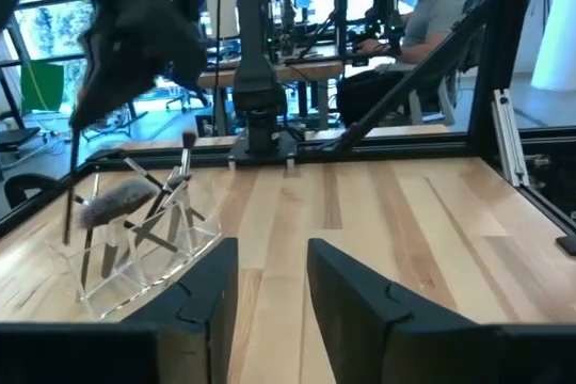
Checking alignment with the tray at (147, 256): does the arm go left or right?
left

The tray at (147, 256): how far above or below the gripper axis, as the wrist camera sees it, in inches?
down: 5.8 in

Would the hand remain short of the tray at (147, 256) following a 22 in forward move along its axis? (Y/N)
N

